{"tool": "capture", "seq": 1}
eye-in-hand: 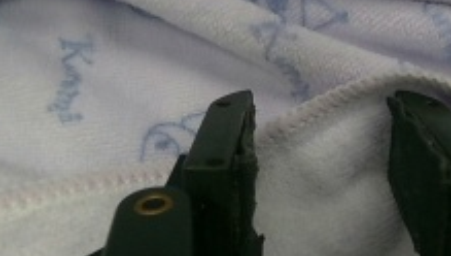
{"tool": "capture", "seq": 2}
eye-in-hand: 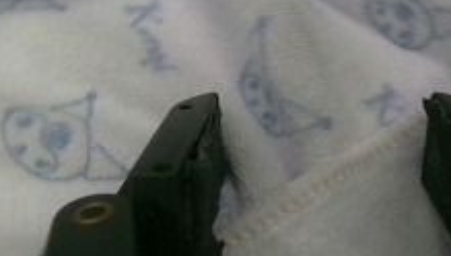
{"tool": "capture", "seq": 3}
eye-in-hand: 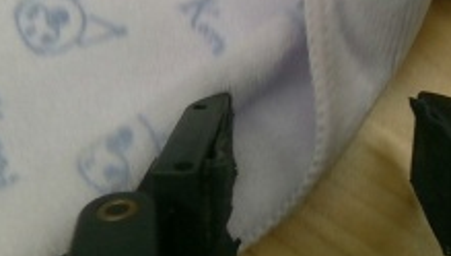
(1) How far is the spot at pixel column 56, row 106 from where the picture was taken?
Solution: Looks like 12.3cm.
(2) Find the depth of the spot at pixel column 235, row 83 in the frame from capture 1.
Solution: Close to 11.4cm.
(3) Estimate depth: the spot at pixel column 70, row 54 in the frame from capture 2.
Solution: It's 11.9cm away.
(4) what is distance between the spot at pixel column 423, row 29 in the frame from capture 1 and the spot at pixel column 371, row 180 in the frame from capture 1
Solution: Estimated: 4.1cm.
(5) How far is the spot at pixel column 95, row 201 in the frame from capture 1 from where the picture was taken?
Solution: It's roughly 9.5cm from the lens.
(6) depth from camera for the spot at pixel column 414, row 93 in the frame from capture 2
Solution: About 10.7cm.
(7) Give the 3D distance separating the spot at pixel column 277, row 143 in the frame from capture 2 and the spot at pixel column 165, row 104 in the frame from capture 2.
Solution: I'd say 2.9cm.
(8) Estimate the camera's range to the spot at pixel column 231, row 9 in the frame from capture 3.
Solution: Approximately 13.5cm.
